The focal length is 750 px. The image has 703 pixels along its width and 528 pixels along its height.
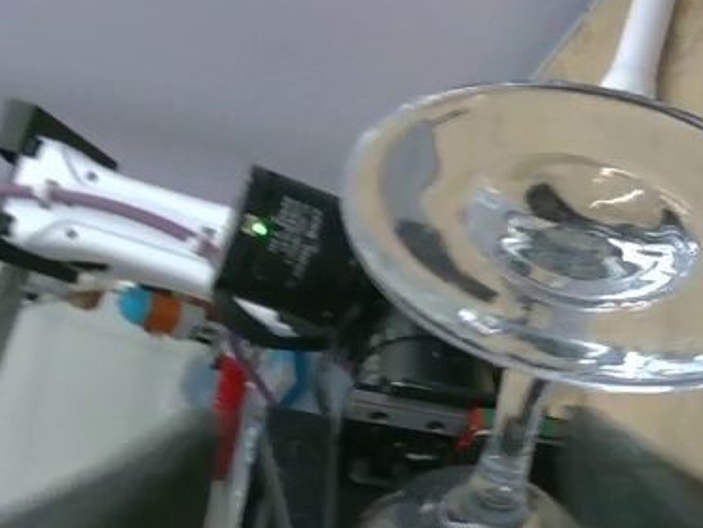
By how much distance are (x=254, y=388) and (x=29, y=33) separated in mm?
520

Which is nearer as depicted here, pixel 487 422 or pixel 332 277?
pixel 487 422

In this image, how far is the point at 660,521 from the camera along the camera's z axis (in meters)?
0.08

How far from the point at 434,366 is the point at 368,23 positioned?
0.58 m

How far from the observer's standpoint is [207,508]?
0.414 ft

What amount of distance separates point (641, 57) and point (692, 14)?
63mm

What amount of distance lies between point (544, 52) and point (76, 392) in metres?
2.65

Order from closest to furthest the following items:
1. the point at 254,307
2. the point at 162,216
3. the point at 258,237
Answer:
the point at 258,237 < the point at 254,307 < the point at 162,216

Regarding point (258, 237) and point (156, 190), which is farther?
point (156, 190)

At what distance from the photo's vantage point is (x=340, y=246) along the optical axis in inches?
12.14

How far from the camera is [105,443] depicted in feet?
9.55

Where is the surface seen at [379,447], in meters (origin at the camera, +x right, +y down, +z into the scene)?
(0.010, 0.067, 0.269)

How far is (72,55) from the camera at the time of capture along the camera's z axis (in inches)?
30.24

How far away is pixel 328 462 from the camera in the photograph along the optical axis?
0.22m

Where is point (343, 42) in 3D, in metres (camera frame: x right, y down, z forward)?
(-0.006, -0.223, 0.782)

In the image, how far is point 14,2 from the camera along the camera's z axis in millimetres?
728

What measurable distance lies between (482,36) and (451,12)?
44mm

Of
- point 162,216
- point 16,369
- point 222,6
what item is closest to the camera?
point 162,216

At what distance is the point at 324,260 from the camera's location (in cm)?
30.7

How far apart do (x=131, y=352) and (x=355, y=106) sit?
265.1 centimetres

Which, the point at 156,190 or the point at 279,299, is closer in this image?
the point at 279,299

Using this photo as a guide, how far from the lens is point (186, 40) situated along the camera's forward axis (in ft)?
2.51

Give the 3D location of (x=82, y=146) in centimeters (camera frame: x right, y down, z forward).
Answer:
(-16.0, -6.9, 46.4)
